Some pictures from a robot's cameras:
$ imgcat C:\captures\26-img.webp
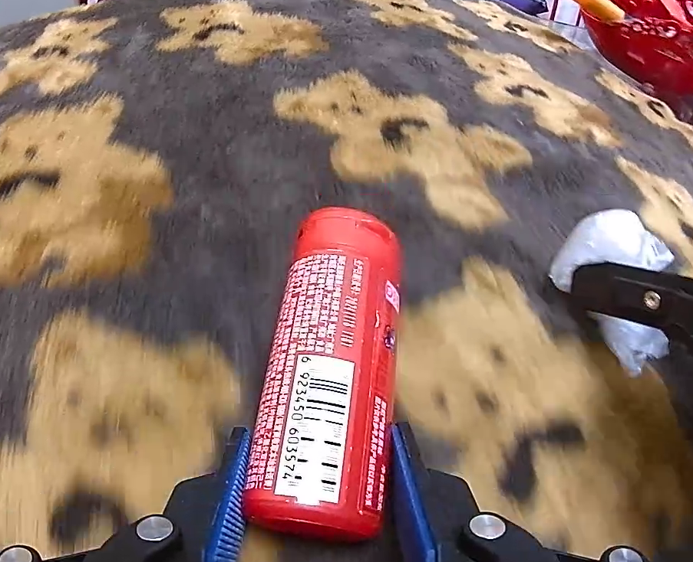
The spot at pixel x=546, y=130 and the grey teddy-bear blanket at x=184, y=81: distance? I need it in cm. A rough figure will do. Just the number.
21
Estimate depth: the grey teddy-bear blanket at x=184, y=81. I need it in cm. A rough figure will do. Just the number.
24
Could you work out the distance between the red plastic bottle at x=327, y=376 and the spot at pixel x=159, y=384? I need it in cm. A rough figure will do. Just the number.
5
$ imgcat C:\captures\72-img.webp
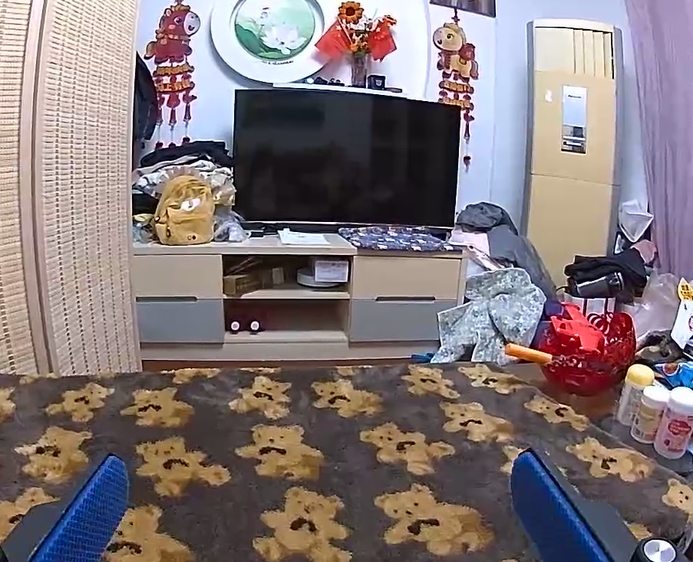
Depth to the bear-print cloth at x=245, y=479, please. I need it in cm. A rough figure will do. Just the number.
52
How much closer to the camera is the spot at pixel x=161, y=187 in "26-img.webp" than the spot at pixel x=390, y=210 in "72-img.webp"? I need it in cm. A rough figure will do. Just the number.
207
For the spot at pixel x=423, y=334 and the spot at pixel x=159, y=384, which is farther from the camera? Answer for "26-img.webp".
spot at pixel x=423, y=334
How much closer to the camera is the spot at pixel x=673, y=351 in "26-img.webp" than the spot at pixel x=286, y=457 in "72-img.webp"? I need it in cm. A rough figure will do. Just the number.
41
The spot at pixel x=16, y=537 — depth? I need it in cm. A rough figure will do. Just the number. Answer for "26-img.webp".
9
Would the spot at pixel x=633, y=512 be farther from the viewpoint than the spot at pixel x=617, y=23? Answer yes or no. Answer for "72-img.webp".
No.
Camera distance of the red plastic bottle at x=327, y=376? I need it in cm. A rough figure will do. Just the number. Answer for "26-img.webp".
11
